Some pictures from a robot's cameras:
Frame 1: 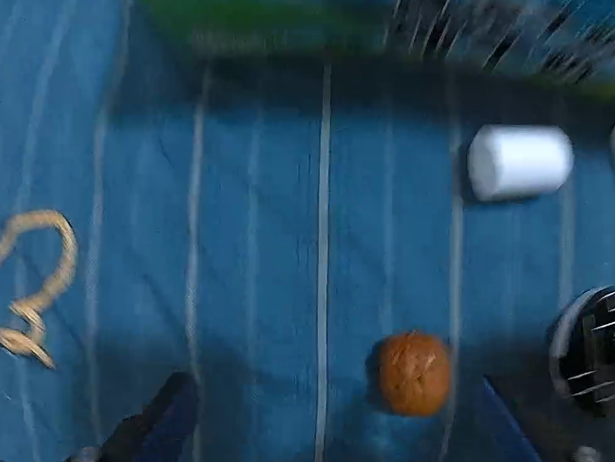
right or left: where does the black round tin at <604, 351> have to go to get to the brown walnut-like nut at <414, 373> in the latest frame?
left
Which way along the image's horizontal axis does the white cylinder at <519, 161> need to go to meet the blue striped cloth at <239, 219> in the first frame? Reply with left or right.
left
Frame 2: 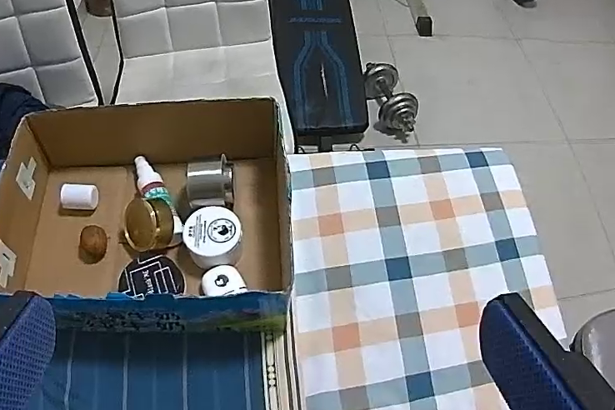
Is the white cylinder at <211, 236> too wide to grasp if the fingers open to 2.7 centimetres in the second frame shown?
yes
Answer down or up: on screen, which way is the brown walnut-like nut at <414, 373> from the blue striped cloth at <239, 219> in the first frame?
down
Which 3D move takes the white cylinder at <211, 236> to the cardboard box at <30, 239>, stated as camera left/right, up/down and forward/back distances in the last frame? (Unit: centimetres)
23.6 centimetres to the left, then 1.8 centimetres down, then 3.5 centimetres forward
